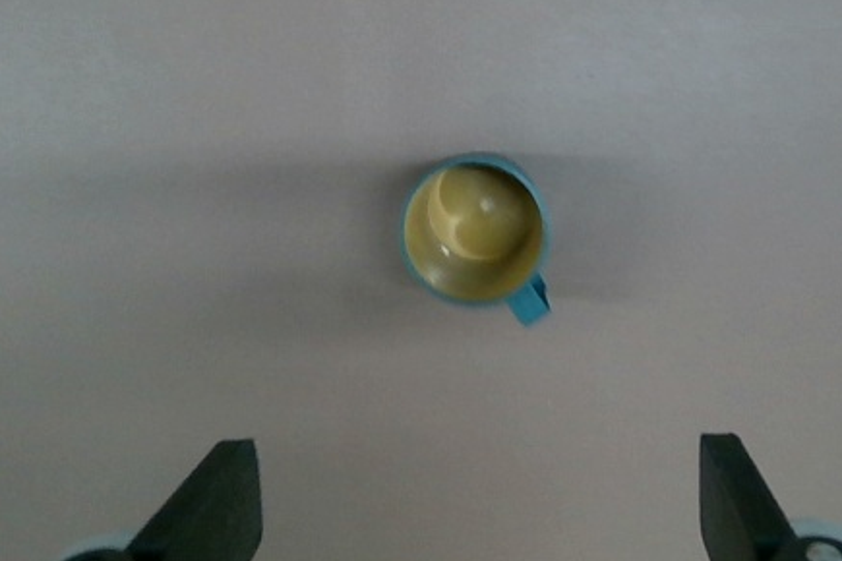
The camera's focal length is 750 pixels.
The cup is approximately 9.3 cm in width.
